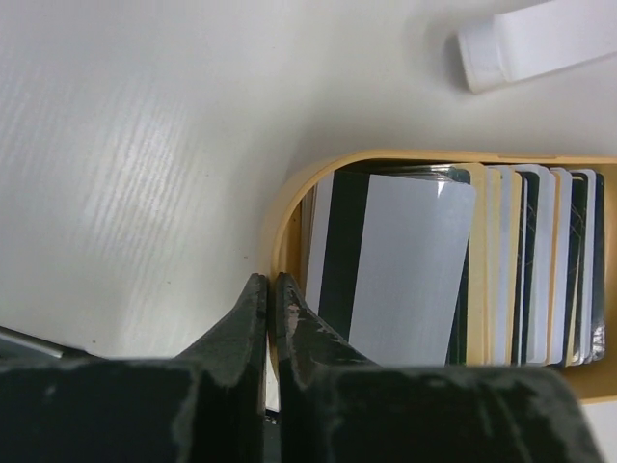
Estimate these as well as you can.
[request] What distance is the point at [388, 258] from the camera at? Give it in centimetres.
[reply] Roughly 15.2 cm.
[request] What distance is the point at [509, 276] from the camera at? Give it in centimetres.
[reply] Roughly 17.6 cm.
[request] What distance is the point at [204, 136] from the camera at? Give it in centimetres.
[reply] Roughly 17.9 cm.
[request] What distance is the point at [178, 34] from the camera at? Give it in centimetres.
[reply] Roughly 17.1 cm.
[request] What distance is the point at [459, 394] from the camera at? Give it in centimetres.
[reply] Roughly 3.3 cm.
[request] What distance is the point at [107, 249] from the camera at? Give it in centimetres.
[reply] Roughly 17.6 cm.
